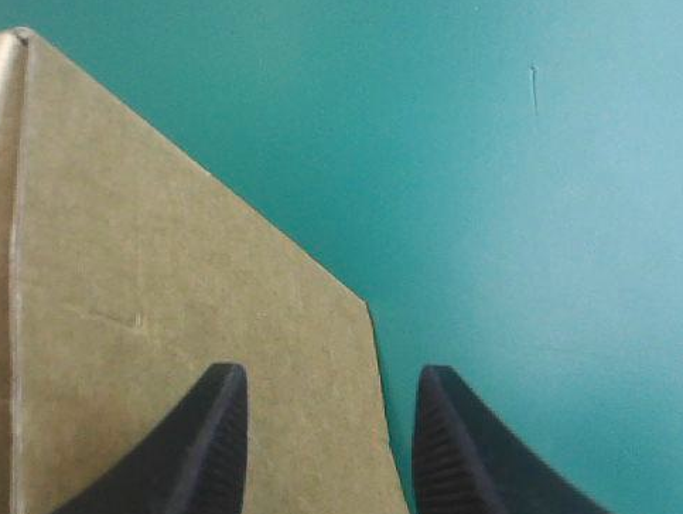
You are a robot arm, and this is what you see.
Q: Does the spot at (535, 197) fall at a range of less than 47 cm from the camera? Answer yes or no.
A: yes
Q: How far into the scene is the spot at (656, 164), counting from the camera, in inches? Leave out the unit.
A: 9.8
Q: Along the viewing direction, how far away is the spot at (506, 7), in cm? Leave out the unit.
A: 27.7
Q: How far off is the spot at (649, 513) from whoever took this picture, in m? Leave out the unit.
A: 0.232
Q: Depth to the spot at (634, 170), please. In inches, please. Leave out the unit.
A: 9.9
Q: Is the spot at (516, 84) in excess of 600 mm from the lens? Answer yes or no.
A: no
